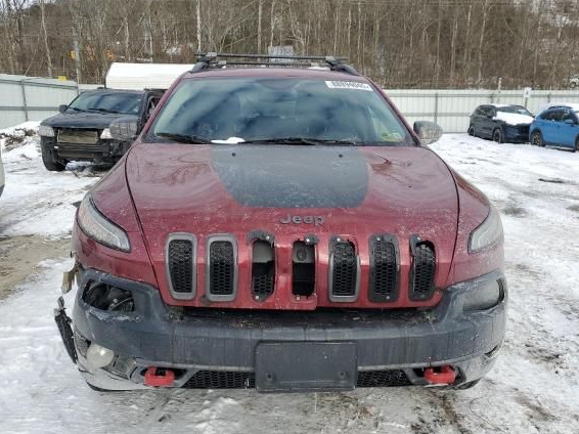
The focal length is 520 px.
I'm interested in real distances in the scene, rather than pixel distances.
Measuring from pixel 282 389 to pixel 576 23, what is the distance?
139 feet

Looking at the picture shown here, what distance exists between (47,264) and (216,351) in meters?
3.37

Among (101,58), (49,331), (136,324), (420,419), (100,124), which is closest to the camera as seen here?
(136,324)

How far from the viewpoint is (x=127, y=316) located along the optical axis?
1.99 m

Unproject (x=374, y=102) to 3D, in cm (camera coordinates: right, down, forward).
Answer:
(59, -78, 359)

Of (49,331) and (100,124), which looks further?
(100,124)

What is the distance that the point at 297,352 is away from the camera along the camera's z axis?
75.6 inches

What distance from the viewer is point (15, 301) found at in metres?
3.79

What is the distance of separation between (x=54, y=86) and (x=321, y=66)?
16568 millimetres

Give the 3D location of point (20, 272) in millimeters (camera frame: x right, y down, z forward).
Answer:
(-2329, 484, 4427)

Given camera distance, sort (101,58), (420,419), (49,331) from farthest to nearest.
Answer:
(101,58) > (49,331) > (420,419)

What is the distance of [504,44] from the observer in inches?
1463

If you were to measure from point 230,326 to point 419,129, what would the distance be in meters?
2.37

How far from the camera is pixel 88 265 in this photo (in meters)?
2.16

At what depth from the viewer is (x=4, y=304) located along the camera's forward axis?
3736mm

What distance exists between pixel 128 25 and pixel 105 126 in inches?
998

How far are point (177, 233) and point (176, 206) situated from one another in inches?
7.3

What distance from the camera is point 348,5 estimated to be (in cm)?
3451

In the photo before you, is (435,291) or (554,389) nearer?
(435,291)

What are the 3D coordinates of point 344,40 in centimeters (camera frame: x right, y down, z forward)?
(360, -1163, 3447)

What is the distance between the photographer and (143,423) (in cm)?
238

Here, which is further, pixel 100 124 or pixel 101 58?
pixel 101 58

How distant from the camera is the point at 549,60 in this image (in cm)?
3578
